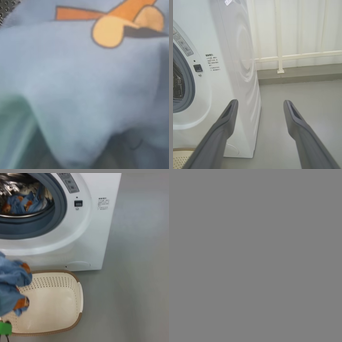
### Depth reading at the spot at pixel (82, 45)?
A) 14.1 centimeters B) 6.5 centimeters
B

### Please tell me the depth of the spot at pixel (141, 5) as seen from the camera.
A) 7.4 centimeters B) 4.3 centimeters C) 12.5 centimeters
A

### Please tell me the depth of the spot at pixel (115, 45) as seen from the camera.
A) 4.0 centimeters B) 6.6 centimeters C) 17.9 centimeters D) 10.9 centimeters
B

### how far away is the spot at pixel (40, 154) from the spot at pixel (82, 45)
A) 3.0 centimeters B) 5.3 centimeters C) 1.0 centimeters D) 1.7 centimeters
A

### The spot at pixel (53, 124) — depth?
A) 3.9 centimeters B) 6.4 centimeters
B

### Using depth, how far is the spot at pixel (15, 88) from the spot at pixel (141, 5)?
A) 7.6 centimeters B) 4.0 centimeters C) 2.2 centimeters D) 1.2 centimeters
B

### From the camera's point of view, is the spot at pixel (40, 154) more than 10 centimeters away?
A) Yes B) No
B

